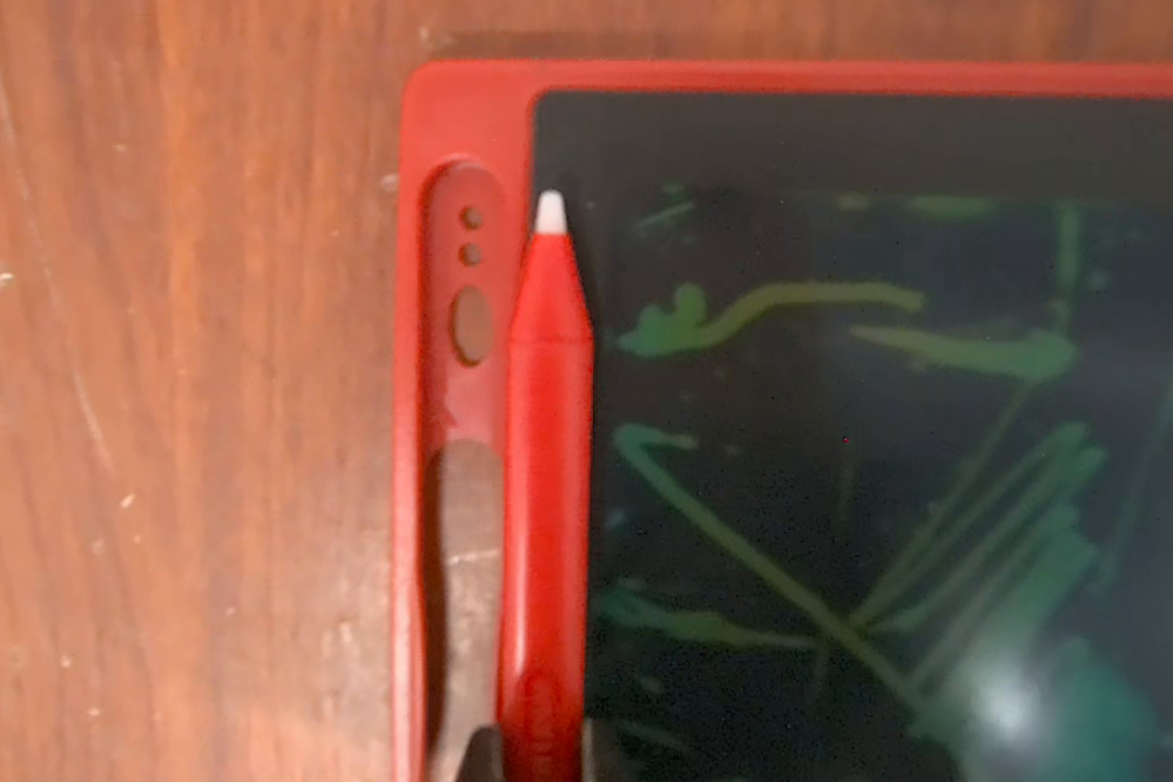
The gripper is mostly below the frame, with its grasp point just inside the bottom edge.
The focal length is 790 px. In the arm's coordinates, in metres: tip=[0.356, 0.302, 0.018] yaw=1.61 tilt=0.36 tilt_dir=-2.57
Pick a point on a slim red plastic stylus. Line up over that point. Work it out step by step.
Slim red plastic stylus: at (545, 464)
Going straight down, the gripper lands at: (556, 777)
Error right in the picture ≈ -0.001 m
Error up in the picture ≈ 0.038 m
Picture right, in the arm's axes = (cos(yaw), sin(yaw)) = (cos(1.61), sin(1.61)) = (-0.039, 0.999)
Picture up, in the arm's axes = (-sin(yaw), cos(yaw)) = (-0.999, -0.039)
Move = error right * picture right + error up * picture up = -0.001 * (-0.039, 0.999) + 0.038 * (-0.999, -0.039) = (-0.038, -0.002) m
Target = tip + move = (0.356, 0.302) + (-0.038, -0.002) = (0.318, 0.300) m
Distance to move = sqrt((-0.038)^2 + (-0.002)^2) = 0.038 m
Lined up before moving (within 0.02 m)? 0.038 >= 0.02, so no
